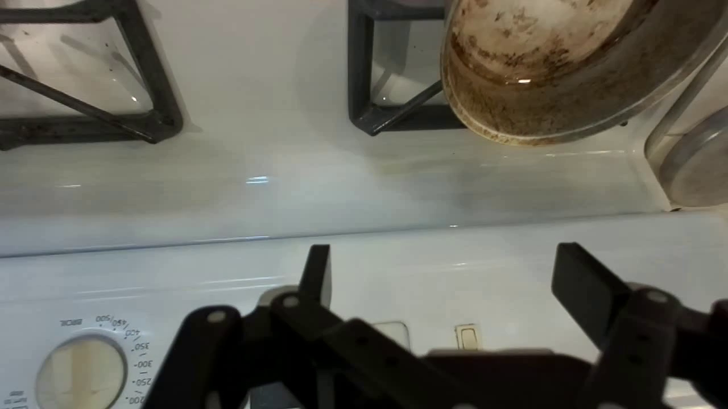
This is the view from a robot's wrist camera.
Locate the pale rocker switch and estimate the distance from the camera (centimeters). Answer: 467,338, 29.4 cm
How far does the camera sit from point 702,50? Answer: 24.6 cm.
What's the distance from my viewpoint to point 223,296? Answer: 29.0 cm.
